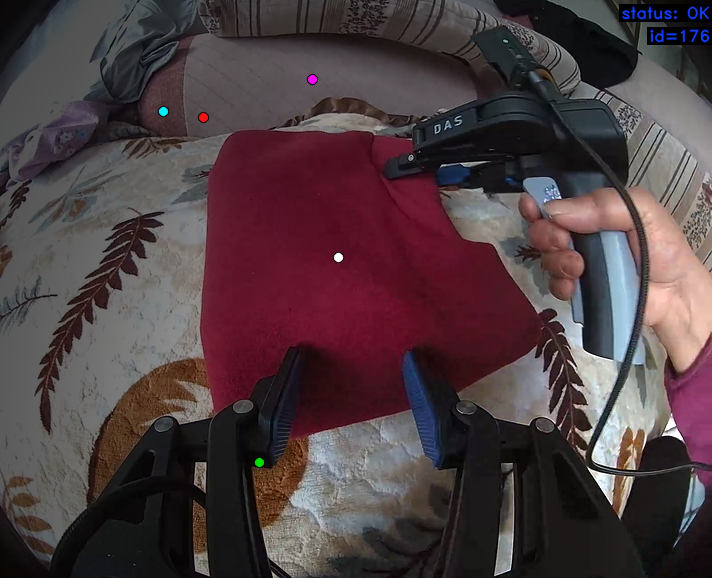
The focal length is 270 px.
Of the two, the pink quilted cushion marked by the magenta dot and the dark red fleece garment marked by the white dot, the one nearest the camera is the dark red fleece garment.
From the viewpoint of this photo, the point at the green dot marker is 0.06 m away.
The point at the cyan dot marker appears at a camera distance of 0.30 m.
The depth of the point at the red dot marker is 0.34 m.
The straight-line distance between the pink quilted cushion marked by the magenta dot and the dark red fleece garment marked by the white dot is 0.42 m.
